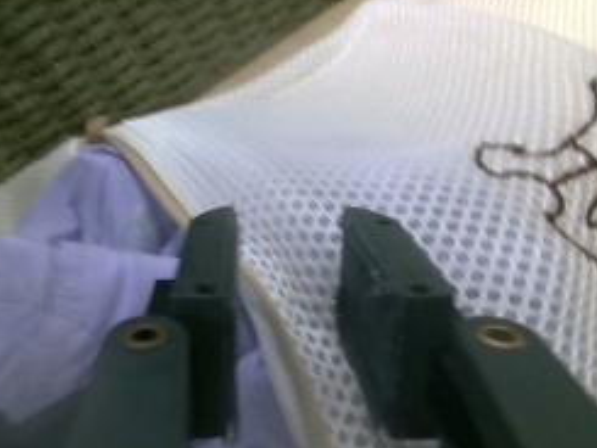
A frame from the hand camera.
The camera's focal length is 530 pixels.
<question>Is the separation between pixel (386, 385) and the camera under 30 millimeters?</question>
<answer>Nope</answer>
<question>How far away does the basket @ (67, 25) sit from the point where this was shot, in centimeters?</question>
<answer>Approximately 26.0 centimeters</answer>
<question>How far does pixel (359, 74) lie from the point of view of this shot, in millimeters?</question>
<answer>Approximately 282 millimeters</answer>
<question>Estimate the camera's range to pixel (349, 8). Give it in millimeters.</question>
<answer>Approximately 345 millimeters</answer>
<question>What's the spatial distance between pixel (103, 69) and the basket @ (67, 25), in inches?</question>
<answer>Approximately 1.2 inches</answer>
